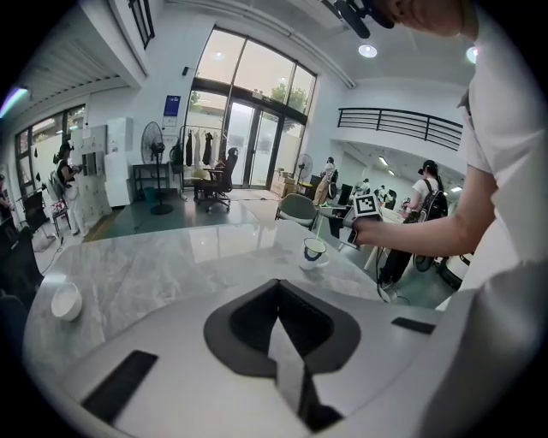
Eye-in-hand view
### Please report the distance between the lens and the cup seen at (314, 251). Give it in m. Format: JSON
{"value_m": 0.38}

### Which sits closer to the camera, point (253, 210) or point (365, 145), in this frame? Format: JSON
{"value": "point (253, 210)"}

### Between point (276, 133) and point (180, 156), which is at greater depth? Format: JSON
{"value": "point (276, 133)"}

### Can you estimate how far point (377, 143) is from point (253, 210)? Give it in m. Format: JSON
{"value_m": 4.32}

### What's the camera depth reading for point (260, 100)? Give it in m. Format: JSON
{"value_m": 2.76}

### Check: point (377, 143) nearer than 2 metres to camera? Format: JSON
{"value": false}

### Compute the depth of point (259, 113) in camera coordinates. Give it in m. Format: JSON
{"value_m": 2.99}

